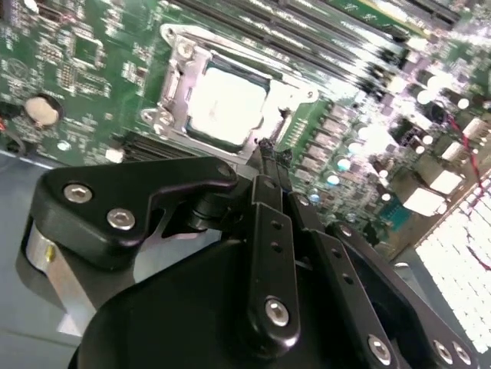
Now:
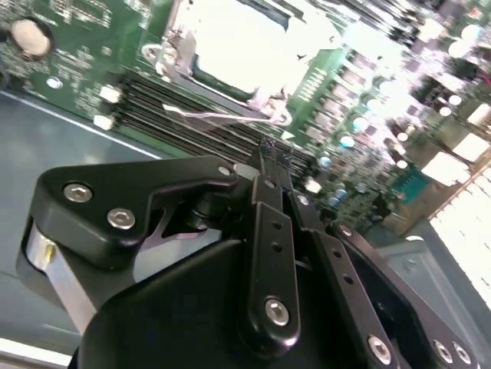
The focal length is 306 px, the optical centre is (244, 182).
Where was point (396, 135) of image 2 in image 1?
[378, 172]
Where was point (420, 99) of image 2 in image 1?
[396, 139]
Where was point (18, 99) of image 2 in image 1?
[34, 163]
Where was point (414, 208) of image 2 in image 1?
[401, 236]
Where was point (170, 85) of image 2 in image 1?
[168, 141]
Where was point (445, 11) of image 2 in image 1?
[407, 70]
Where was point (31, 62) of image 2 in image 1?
[43, 130]
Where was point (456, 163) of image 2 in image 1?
[434, 196]
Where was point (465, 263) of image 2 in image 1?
[446, 291]
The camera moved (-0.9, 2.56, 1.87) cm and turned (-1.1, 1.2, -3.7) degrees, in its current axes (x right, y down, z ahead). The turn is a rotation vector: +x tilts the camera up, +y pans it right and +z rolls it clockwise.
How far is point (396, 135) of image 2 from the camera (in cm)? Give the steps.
Match in image 1: (378, 172)
Lens distortion: small
Corrected for the turn = (378, 172) rotated by (1.1, -1.2, 3.7) degrees = (371, 175)
Parallax in y = 175 - 135 = 40 px
Pixels from centre = 175 - 182 = -7 px
Depth = (focal length * move down - pixels from centre * move ahead) / parallax = (306 * 2.56 - (-7) * 1.87) / 40 = (783.36 - (-13.09)) / 40 = 796.45 / 40 = 19.9 cm
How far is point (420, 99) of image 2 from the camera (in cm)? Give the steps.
Match in image 1: (396, 139)
Lens distortion: small
Corrected for the turn = (396, 139) rotated by (1.1, -1.2, 3.7) degrees = (391, 143)
Parallax in y = 143 - 99 = 44 px
Pixels from centre = 143 - 182 = -39 px
Depth = (focal length * move down - pixels from centre * move ahead) / parallax = (306 * 2.56 - (-39) * 1.87) / 44 = (783.36 - (-72.93)) / 44 = 856.29 / 44 = 19.5 cm
